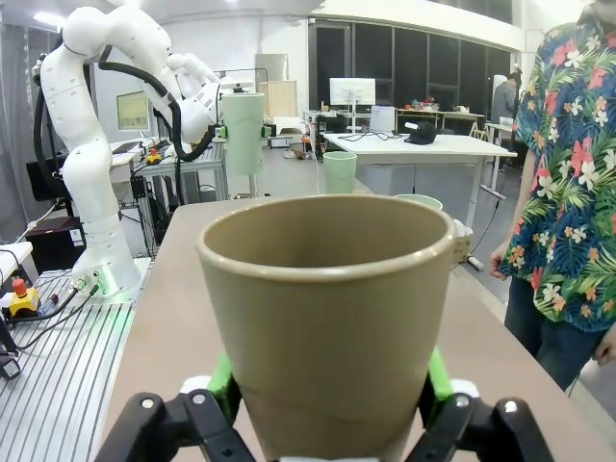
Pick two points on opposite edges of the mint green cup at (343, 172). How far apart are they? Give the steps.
True size ≈ 7.9 cm
Edges: (324, 172), (355, 172)
Size in pixels = 355 - 324 = 31 px
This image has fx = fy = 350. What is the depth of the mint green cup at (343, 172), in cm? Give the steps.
Distance from the camera = focal length · true size / size in pixels = 350 · 7.9 / 31 = 89.2 cm
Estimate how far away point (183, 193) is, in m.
2.54
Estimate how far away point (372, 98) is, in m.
4.93
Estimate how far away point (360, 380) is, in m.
0.08
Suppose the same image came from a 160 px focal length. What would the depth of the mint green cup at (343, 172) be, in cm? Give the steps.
Distance from the camera = focal length · true size / size in pixels = 160 · 7.9 / 31 = 40.8 cm
